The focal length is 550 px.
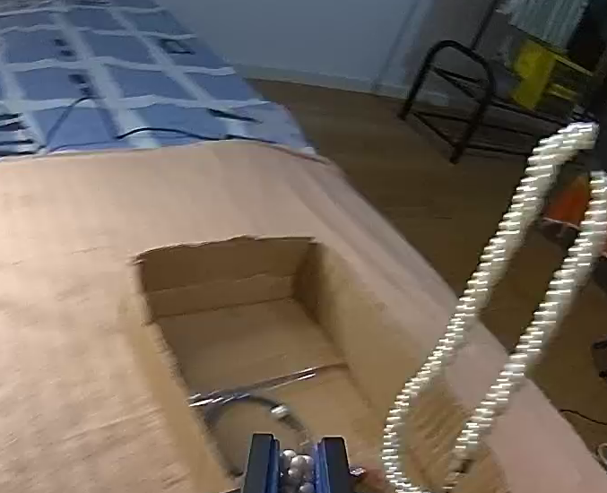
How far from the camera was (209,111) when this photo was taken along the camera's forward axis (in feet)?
2.578

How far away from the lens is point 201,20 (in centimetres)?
171.2

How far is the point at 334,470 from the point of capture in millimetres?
101

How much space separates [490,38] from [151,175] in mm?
2189

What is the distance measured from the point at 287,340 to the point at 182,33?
88.2 cm

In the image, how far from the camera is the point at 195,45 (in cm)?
105.9

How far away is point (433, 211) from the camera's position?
1.592m

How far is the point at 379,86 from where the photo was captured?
7.616ft

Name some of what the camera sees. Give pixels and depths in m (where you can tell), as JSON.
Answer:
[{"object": "blue-checked bed", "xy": [4, 70], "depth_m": 0.722}, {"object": "long white pearl necklace", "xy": [507, 321]}, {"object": "open cardboard box", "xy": [238, 321], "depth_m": 0.438}]

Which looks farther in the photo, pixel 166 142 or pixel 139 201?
pixel 166 142

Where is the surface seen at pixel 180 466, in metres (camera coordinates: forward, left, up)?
(0.321, 0.077, -0.137)

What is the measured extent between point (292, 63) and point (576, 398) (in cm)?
153.5

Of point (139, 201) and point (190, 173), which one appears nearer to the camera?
point (139, 201)

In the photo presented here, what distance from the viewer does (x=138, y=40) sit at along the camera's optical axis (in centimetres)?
99.0

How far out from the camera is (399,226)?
144.6cm

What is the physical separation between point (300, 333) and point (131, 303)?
0.497ft

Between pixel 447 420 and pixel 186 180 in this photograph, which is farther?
pixel 186 180

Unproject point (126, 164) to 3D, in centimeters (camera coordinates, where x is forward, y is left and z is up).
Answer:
(57.5, 18.9, 9.2)
